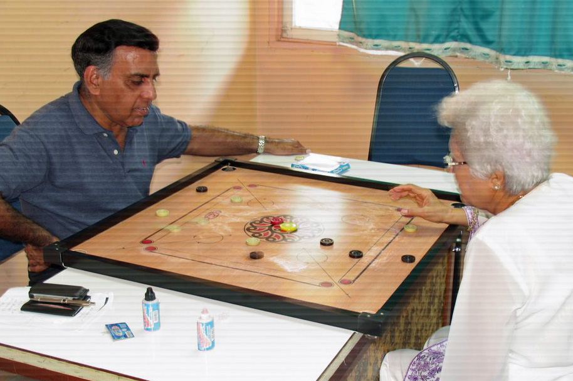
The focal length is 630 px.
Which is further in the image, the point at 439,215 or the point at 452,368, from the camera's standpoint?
the point at 439,215

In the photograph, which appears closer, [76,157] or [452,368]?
[452,368]

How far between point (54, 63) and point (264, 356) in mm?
1948

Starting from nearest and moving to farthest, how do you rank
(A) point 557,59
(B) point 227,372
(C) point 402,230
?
(B) point 227,372 → (C) point 402,230 → (A) point 557,59

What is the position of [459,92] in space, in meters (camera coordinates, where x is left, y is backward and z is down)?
(-0.47, -1.71, -0.27)

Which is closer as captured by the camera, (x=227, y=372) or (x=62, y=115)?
(x=227, y=372)

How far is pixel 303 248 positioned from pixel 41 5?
1697 mm

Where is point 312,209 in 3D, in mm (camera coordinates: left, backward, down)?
(-91, -2197, 66)

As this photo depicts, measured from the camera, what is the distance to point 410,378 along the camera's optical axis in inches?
66.9

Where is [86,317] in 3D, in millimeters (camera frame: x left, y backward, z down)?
(507, -1595, 323)

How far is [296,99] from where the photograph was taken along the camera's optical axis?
420cm

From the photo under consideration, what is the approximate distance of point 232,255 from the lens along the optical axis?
1.86m

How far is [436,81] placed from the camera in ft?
9.96

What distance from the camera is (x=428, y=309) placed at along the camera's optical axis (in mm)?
2100

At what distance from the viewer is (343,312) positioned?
1.53 meters

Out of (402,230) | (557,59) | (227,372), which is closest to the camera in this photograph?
(227,372)

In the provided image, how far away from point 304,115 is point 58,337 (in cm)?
289

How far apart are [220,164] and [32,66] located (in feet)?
3.07

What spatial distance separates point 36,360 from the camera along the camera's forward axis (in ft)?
4.73

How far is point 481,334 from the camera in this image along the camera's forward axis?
4.53 feet

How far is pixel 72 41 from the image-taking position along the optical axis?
9.52 ft

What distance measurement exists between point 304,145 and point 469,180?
2661 mm

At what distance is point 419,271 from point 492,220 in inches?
14.7
